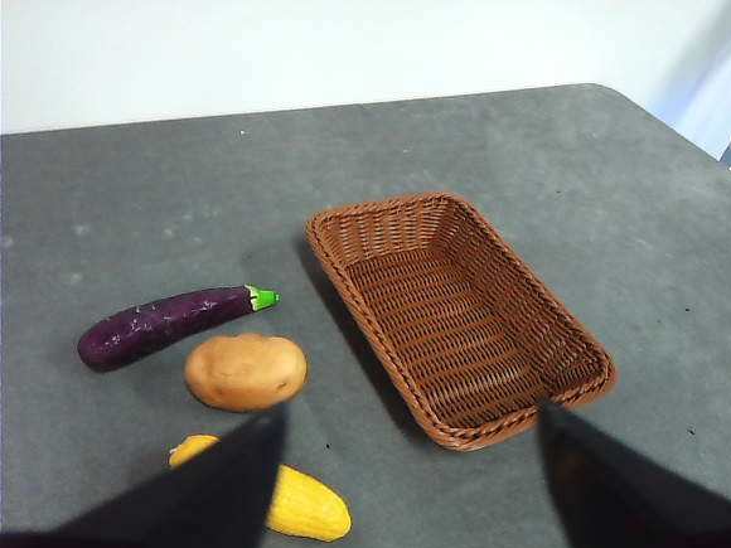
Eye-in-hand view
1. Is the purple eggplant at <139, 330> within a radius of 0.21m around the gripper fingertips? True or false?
False.
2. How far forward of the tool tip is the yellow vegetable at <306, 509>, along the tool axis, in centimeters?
20.1cm.
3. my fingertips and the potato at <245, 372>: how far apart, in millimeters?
330mm.
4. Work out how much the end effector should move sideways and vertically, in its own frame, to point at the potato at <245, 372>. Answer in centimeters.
Left 12.8cm and down 13.0cm.
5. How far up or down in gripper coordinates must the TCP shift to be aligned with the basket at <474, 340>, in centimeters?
Down 16.3cm.
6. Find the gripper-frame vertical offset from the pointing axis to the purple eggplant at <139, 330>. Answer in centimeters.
Down 11.2cm.
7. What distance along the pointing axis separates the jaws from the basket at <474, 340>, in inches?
16.0in.
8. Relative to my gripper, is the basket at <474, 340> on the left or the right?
Right.
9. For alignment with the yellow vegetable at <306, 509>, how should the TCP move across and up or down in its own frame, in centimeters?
Left 7.2cm and down 19.6cm.
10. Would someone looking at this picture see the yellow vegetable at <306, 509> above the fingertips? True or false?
False.
